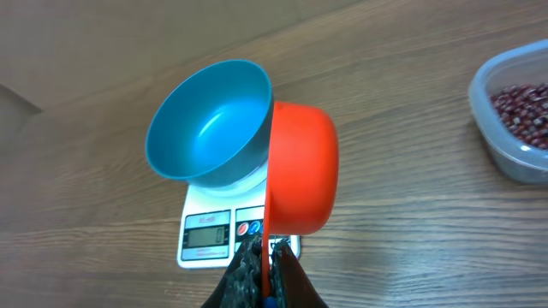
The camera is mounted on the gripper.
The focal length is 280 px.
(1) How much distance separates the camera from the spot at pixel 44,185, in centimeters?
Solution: It's 58.6 cm away.
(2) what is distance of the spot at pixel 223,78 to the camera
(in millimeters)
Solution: 368 mm.
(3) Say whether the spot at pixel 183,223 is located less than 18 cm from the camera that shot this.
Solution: no
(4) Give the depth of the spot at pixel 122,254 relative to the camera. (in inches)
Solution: It's roughly 15.5 in from the lens.
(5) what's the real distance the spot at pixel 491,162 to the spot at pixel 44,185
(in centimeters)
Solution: It comes to 76.9 cm.
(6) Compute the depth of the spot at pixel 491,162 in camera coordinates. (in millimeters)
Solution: Approximately 267 mm.
